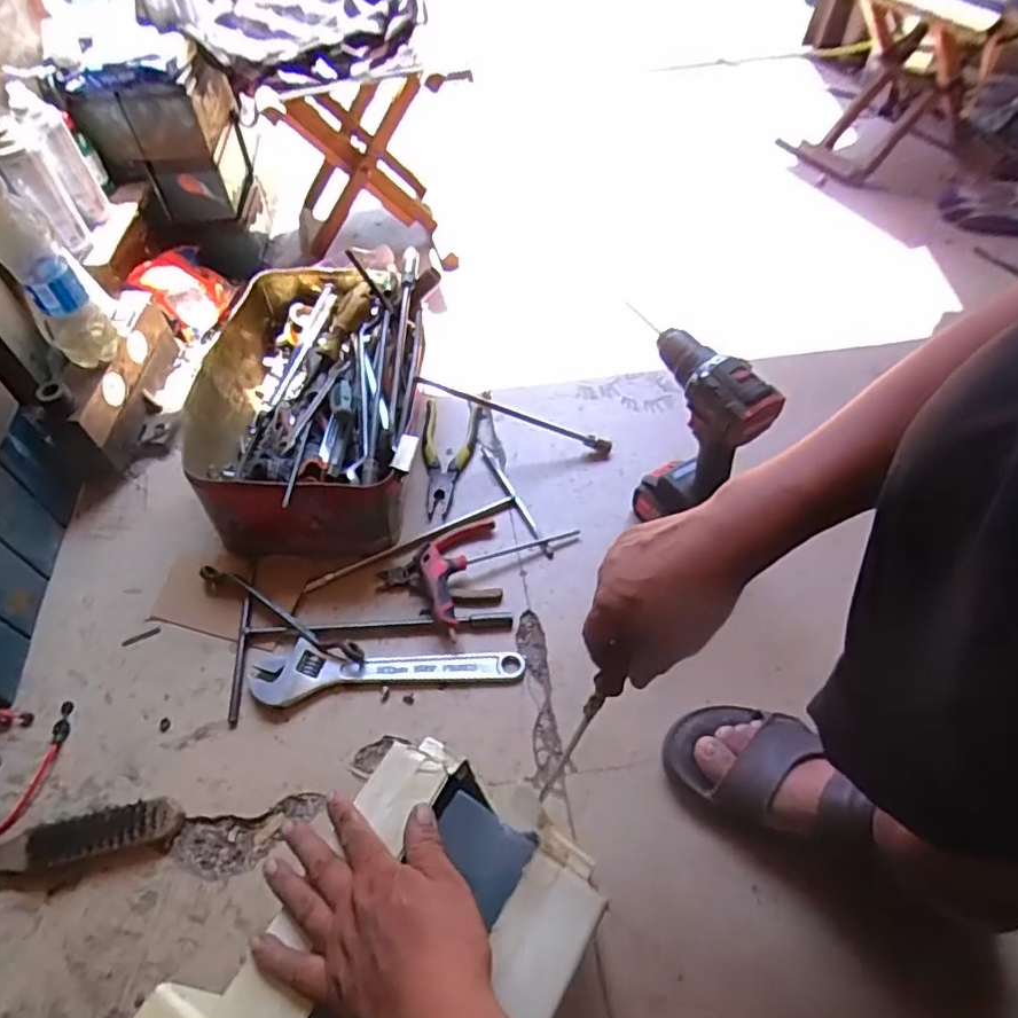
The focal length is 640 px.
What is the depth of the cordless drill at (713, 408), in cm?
69.9
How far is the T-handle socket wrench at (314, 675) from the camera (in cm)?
69.1
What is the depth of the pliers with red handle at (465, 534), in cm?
75.3
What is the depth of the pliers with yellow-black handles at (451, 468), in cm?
84.9
